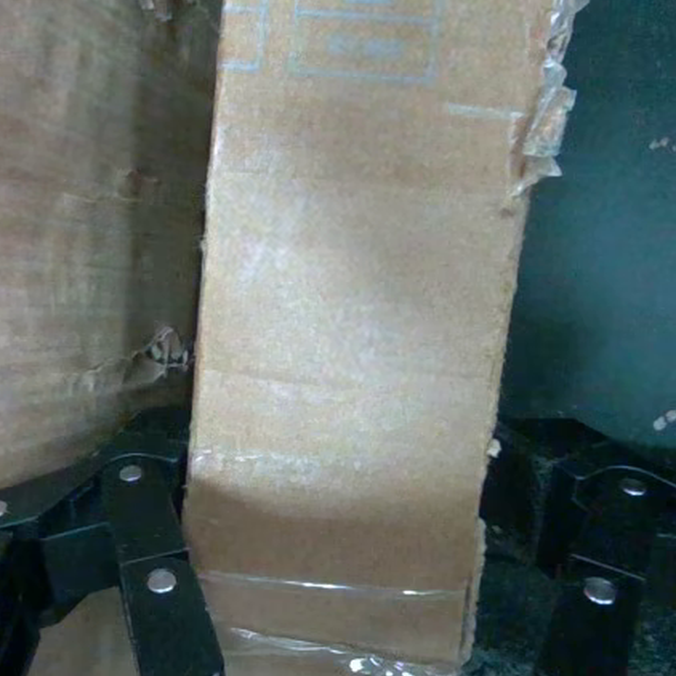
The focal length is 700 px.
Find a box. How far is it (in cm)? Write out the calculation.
Location: (356, 325)
Edges: (201, 290), (507, 333)
Size in pixels = sqrt((507 - 201)^2 + (333 - 290)^2) = 309 px
Physical size: about 5.3 cm
Distance from the camera = focal length * physical size / size in pixels = 700 * 5.3 / 309 = 12.0 cm
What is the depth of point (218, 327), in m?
0.121
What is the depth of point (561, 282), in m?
0.263
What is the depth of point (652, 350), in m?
0.258
